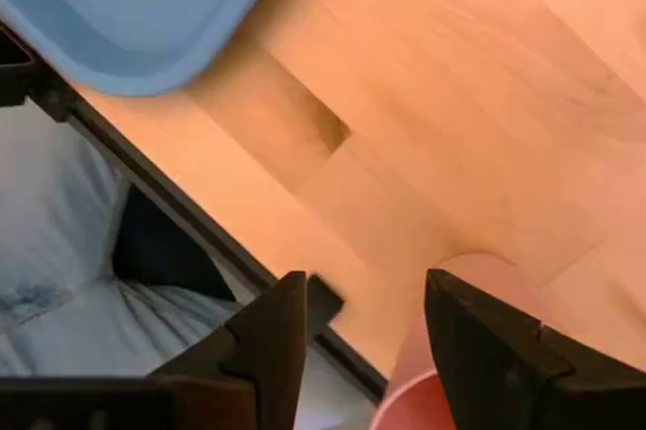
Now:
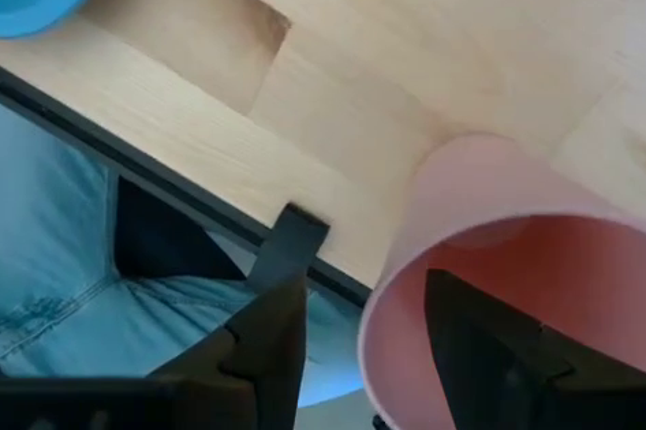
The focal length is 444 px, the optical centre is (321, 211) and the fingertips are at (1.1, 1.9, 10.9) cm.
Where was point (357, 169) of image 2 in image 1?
[378, 260]
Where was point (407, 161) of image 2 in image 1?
[424, 263]
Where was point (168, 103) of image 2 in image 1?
[230, 169]
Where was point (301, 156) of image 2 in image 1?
[332, 237]
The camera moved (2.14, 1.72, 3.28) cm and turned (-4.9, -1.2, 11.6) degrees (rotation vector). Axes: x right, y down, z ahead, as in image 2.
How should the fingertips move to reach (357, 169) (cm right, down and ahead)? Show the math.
Match in image 1: (378, 260)
Lens distortion: small
Without the rotation = (378, 260) rotated by (4.9, 1.2, -11.6) degrees = (392, 209)
Parallax in y = 209 - 169 = 40 px
Pixels from centre = 209 - 211 = -2 px
Depth = (focal length * move down - pixels from centre * move ahead) / parallax = (444 * 1.72 - (-2) * 3.28) / 40 = (763.68 - (-6.56)) / 40 = 770.24 / 40 = 19.3 cm
Right of the camera = (x - centre x) * depth / focal length = (357 - 321) * 19.3 / 444 = 1.6 cm
Down from the camera = (y - centre y) * depth / focal length = (169 - 211) * 19.3 / 444 = -1.8 cm
Offset = (right, down, depth) - fingertips = (1.6, -1.8, 19.3) - (1.1, 1.9, 10.9) = (0.5, -3.7, 8.4) cm
Is that point where the fingertips would close? no
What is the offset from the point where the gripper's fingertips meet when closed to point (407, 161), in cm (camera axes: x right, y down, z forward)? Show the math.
Match in image 1: (424, 263)
Lens distortion: small
Without the rotation = (424, 263) rotated by (4.9, 1.2, -11.6) degrees = (438, 203)
Parallax in y = 203 - 161 = 42 px
Pixels from centre = 203 - 211 = -8 px
Depth = (focal length * move down - pixels from centre * move ahead) / parallax = (444 * 1.72 - (-8) * 3.28) / 42 = (763.68 - (-26.24)) / 42 = 789.92 / 42 = 18.8 cm
Right of the camera = (x - centre x) * depth / focal length = (407 - 321) * 18.8 / 444 = 3.6 cm
Down from the camera = (y - centre y) * depth / focal length = (161 - 211) * 18.8 / 444 = -2.1 cm
Offset = (right, down, depth) - fingertips = (3.6, -2.1, 18.8) - (1.1, 1.9, 10.9) = (2.5, -4.0, 7.9) cm
Is that point where the fingertips would close? no
